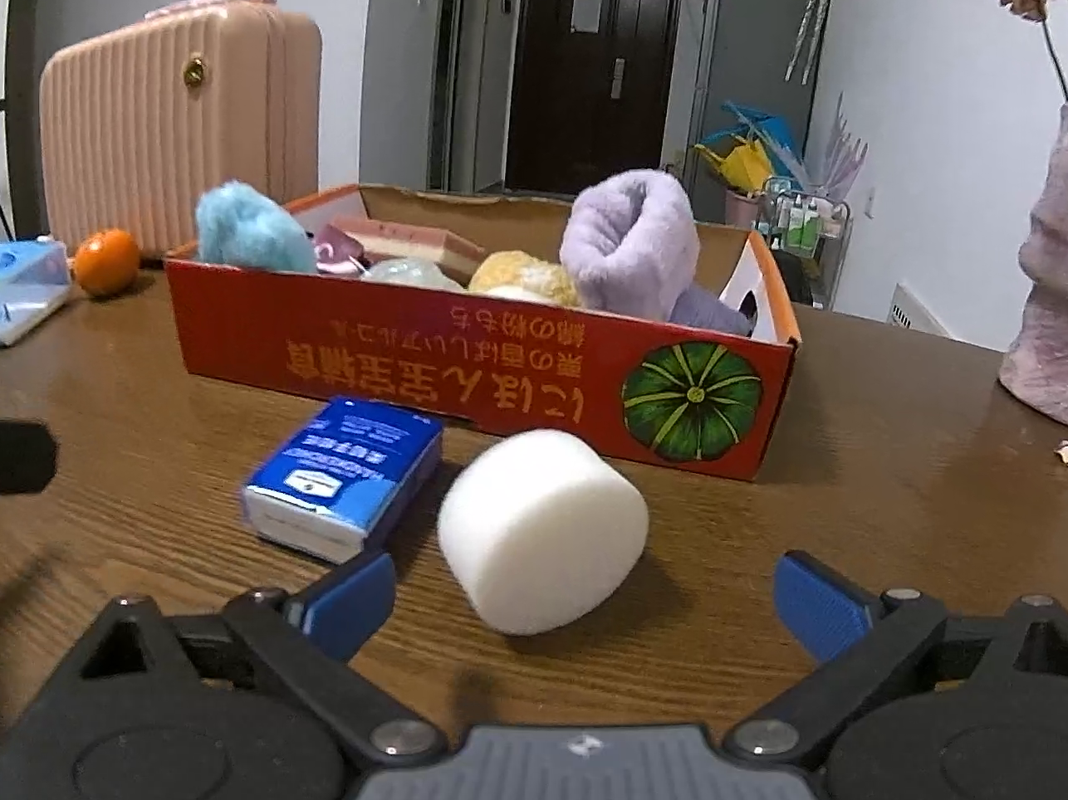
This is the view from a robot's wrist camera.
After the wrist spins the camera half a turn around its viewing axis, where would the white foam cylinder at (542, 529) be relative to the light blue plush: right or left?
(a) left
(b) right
(a) left
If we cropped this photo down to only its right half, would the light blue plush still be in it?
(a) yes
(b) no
(b) no
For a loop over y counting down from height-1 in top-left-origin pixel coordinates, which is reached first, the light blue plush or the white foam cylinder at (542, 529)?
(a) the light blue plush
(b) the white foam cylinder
(b) the white foam cylinder
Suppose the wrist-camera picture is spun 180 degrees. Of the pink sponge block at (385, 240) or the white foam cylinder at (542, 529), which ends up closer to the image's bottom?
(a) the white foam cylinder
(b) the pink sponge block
(b) the pink sponge block
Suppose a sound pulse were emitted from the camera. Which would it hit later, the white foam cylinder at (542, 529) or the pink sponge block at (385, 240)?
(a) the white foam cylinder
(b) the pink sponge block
(b) the pink sponge block
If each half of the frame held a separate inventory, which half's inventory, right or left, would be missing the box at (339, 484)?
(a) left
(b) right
(b) right
